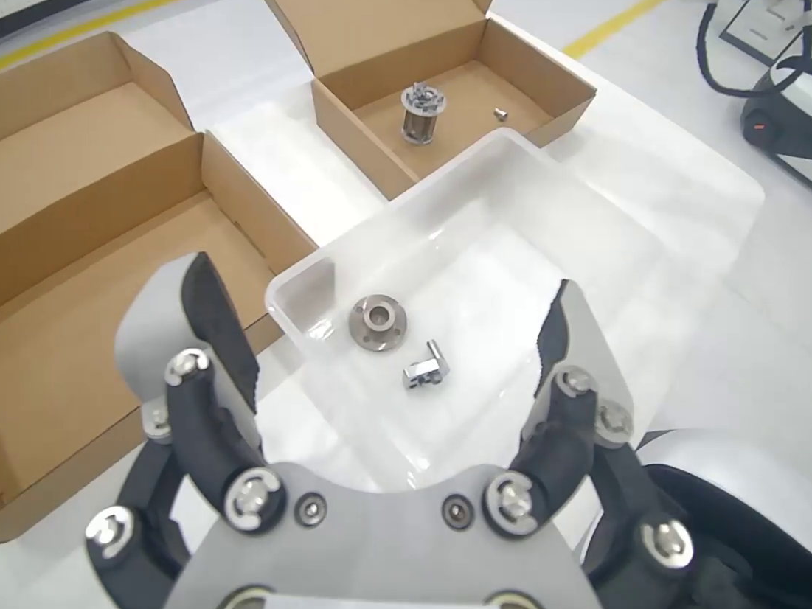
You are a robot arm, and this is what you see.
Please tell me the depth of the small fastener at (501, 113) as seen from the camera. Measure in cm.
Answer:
Its depth is about 50.3cm.
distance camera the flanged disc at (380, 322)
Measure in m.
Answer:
0.338m, roughly.
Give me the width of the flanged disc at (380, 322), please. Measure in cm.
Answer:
5.7cm
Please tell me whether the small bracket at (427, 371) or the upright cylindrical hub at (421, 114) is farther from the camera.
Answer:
The upright cylindrical hub, it's more distant.
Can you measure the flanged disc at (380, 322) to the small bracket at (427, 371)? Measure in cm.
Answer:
6.2cm
